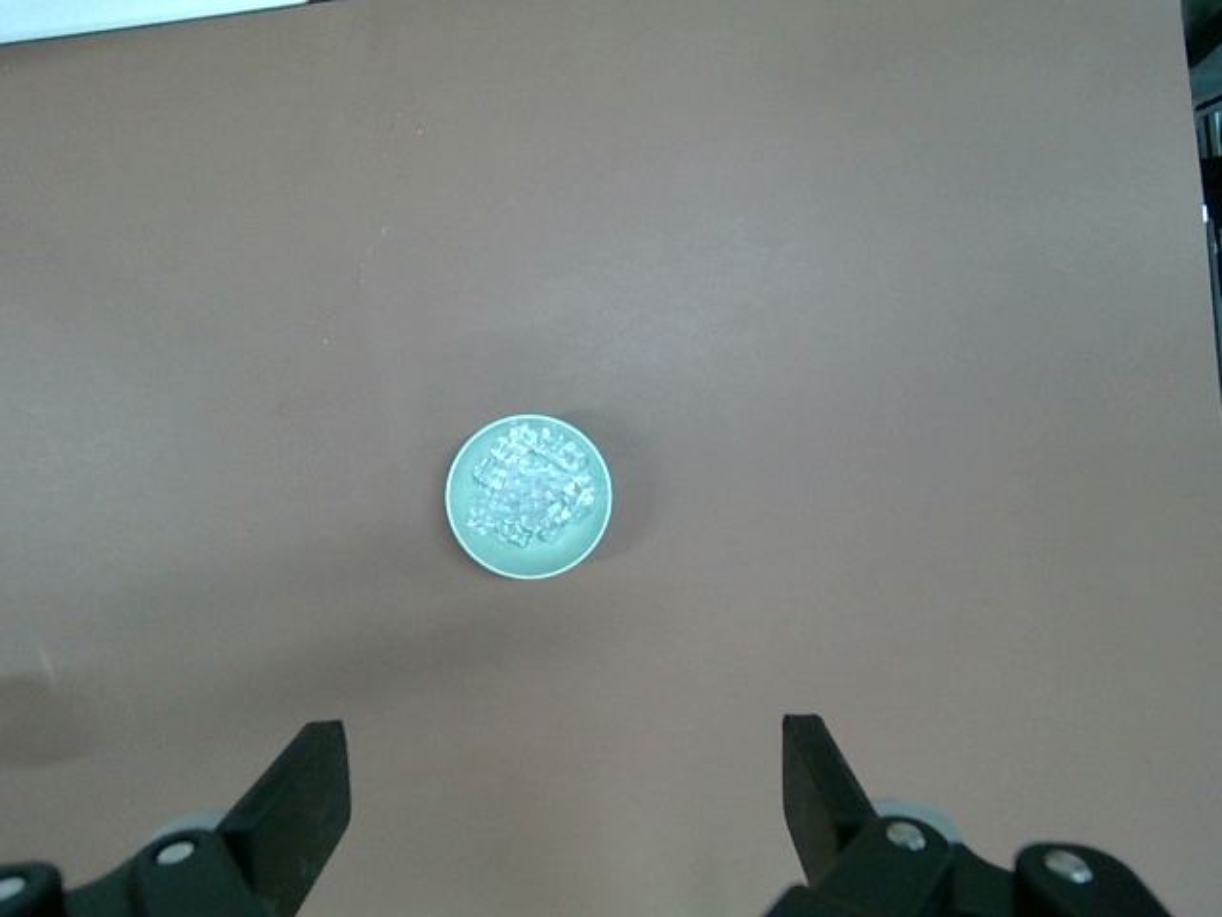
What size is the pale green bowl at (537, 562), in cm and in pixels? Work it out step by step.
Physical size ≈ 13.6 cm
Opposite edges: (445, 496), (611, 496)
Apparent size = 611 − 445 = 166 px
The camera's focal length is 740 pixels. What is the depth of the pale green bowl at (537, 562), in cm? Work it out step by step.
Depth = focal length × physical size / apparent size = 740 × 13.6 / 166 = 60.6 cm
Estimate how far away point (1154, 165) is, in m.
0.663
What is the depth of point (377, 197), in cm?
61.9
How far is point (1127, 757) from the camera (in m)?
0.704
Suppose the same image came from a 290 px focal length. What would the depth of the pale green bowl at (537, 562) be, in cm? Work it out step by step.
Depth = focal length × physical size / apparent size = 290 × 13.6 / 166 = 23.8 cm
